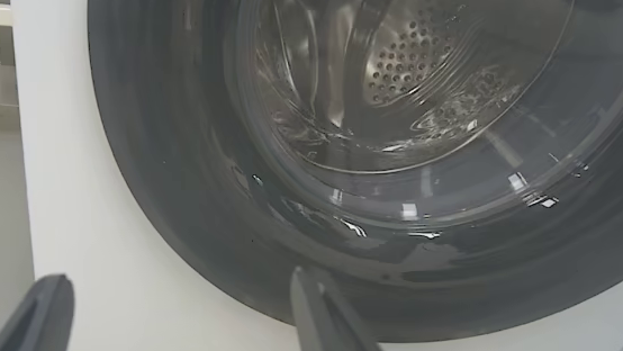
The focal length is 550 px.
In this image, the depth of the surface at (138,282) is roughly 44.6 cm.
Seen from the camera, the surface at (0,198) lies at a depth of 86.8 cm.
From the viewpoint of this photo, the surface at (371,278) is 45.7 cm away.
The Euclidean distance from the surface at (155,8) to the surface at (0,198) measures 70.5 cm.
